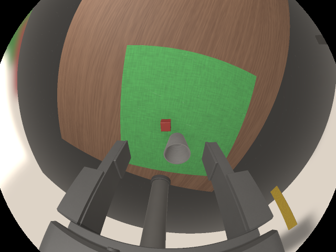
Input: Please compute the straight-line distance between the cup seen at x=176, y=150 and the cube seen at x=165, y=125. Give it in centimeters. Use a full sentence.
Output: The estimated distance from the cube seen at x=165, y=125 to the cup seen at x=176, y=150 is 9.9 cm.
Input: From where this photo was taken, how far away is the cup seen at x=176, y=150, in centimeters? Use a full sentence.
Output: The camera sees the cup seen at x=176, y=150 at a depth of 36.0 cm.
Input: Find the distance between the cube seen at x=165, y=125 and the camera. Give it in centimeters. Use a full sentence.
Output: Judging by eye, the cube seen at x=165, y=125 is 32.1 cm from the camera.
